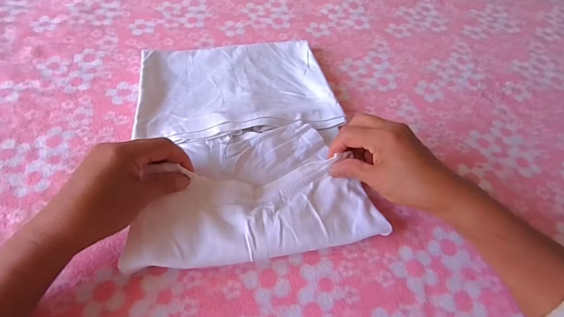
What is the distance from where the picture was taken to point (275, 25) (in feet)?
1.843

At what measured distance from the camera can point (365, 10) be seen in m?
0.610

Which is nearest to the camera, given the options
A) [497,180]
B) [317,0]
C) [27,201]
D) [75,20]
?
[27,201]

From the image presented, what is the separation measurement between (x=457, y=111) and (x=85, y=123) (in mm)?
503

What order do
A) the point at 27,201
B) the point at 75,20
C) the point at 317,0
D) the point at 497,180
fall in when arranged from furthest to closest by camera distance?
the point at 317,0 → the point at 75,20 → the point at 497,180 → the point at 27,201

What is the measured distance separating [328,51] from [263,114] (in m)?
0.206

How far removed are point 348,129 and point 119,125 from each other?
0.282 metres

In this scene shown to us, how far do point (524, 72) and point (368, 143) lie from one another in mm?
412

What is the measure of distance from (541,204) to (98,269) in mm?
487

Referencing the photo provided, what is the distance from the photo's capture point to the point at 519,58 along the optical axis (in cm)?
56.6

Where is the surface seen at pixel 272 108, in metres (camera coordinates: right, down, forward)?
(-0.012, -0.066, 0.422)

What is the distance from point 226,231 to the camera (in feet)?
0.977

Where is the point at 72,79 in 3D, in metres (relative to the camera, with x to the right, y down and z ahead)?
(-0.290, -0.110, 0.446)

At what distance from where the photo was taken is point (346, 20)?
1.918 ft

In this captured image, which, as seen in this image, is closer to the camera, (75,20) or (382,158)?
(382,158)

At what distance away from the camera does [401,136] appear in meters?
0.309

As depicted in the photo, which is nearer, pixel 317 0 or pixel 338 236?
pixel 338 236

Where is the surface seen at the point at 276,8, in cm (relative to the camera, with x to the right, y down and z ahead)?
(-1.0, -27.7, 59.3)

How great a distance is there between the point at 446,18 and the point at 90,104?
2.076 ft

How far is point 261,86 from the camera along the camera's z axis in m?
0.448

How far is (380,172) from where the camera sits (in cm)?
31.6

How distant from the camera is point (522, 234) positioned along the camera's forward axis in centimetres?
27.9

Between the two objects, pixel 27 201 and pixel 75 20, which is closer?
pixel 27 201
